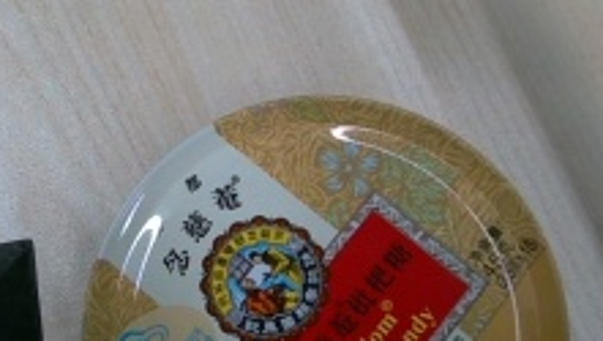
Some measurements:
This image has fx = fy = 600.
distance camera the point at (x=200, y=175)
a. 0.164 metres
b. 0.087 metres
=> b.
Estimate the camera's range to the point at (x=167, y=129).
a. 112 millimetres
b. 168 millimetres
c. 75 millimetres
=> a.
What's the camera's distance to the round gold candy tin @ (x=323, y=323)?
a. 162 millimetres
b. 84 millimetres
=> b.
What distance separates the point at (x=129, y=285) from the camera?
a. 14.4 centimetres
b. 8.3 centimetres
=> b.
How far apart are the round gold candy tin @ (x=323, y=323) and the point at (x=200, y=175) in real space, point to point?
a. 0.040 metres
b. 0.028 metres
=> b.
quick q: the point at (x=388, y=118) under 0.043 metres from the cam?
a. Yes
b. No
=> b.
